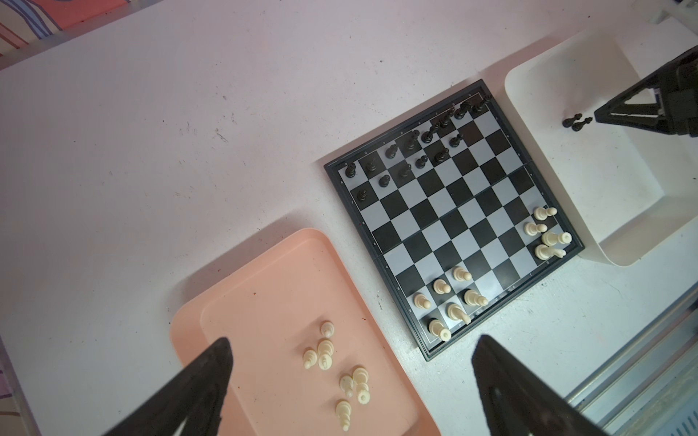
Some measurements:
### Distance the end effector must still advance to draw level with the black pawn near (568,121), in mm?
~305 mm

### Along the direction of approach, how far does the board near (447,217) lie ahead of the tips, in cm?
~21.0 cm

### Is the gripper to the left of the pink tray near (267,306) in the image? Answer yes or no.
no

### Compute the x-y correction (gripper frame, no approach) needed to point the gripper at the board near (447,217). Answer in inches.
right 4.9 in and down 2.0 in

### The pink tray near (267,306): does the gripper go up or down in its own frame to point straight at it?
down

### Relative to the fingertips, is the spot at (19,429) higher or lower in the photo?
lower

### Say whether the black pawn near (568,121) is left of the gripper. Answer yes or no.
no

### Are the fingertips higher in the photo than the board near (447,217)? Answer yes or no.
no

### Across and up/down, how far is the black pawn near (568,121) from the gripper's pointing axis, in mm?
right 319 mm and up 43 mm

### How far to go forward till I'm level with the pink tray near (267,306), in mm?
~156 mm

